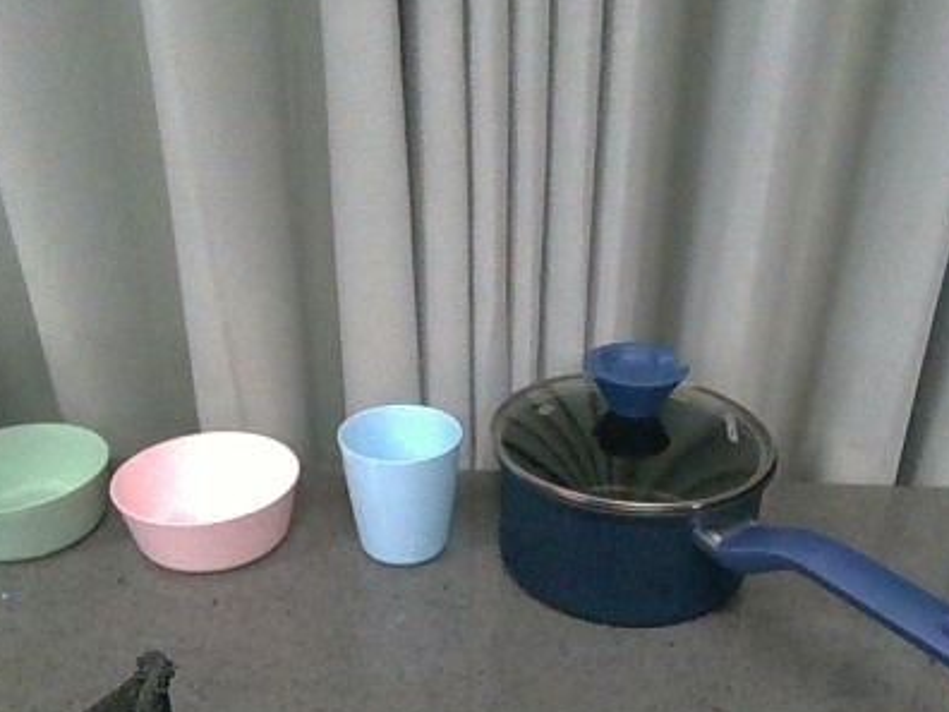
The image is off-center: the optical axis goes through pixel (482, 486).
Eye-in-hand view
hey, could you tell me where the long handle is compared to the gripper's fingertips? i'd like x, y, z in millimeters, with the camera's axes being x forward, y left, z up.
(373, -128, -8)
